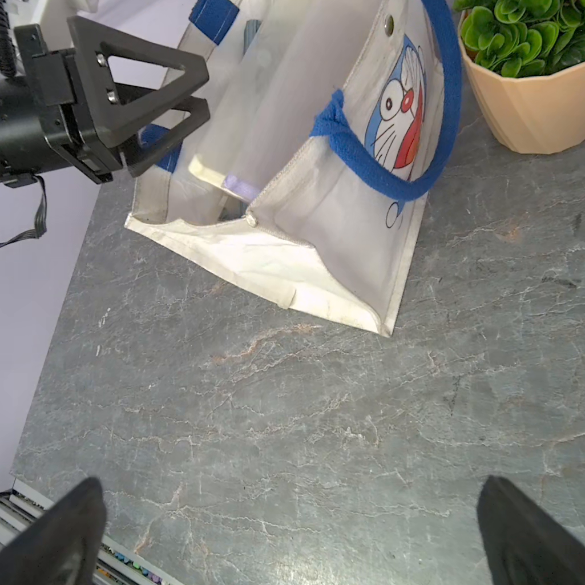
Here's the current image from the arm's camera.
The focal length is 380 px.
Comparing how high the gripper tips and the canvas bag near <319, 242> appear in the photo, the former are lower.
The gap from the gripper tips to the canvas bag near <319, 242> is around 0.203m.
